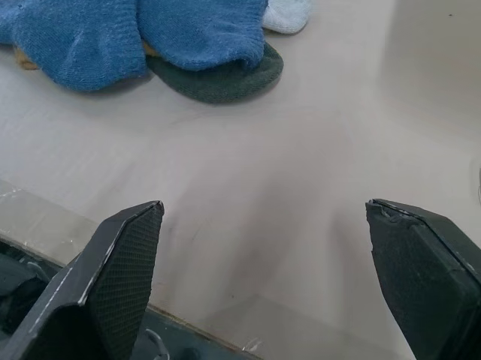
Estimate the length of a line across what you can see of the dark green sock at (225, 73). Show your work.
Real size ≈ 7.2 cm
Endpoints: (156, 75), (281, 73)
Apparent size = √((281 − 156)² + (75 − 73)²) = 125 px
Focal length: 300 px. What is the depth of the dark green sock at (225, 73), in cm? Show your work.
Depth = focal length × real size ÷ apparent size = 300 × 7.2 ÷ 125 = 17.3 cm
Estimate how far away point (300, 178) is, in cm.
14.0
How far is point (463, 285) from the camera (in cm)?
5.7
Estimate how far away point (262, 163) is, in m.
0.145
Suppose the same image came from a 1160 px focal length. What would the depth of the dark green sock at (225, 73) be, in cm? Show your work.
Depth = focal length × real size ÷ apparent size = 1160 × 7.2 ÷ 125 = 66.8 cm
